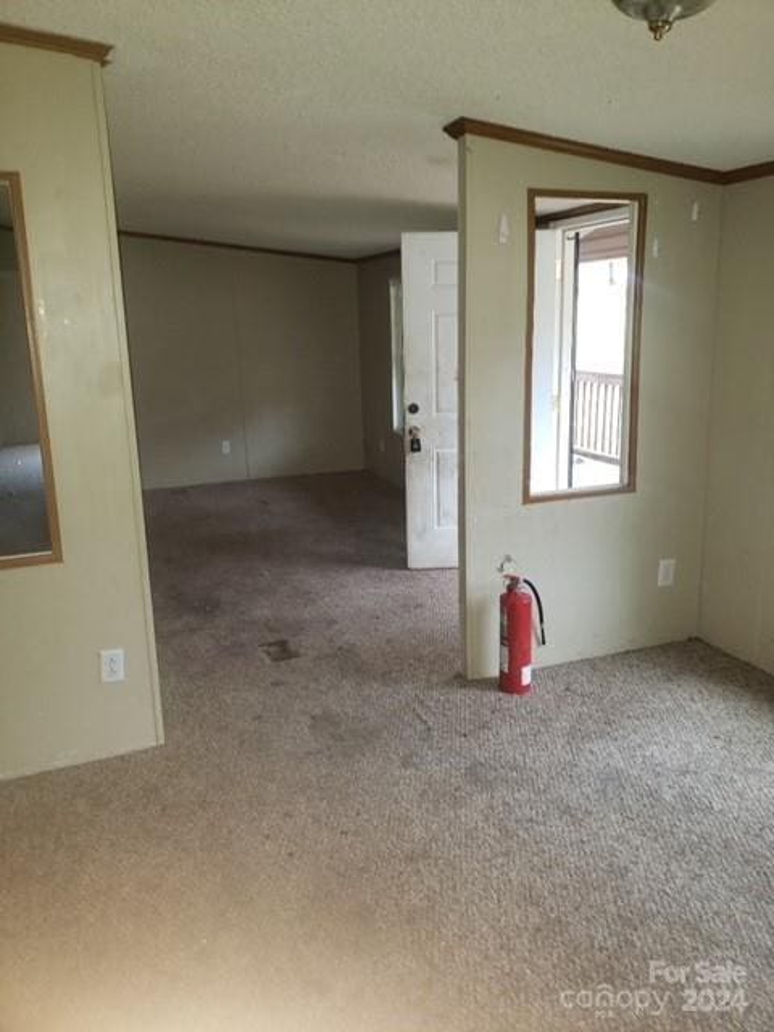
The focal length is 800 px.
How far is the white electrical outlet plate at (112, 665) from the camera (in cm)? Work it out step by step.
Opposite edges: (112, 648), (112, 683)
Actual span ≈ 12.4 cm
Span in pixels = 683 - 648 = 35 px
Depth = focal length × actual span / span in pixels = 800 × 12.4 / 35 = 283.4 cm
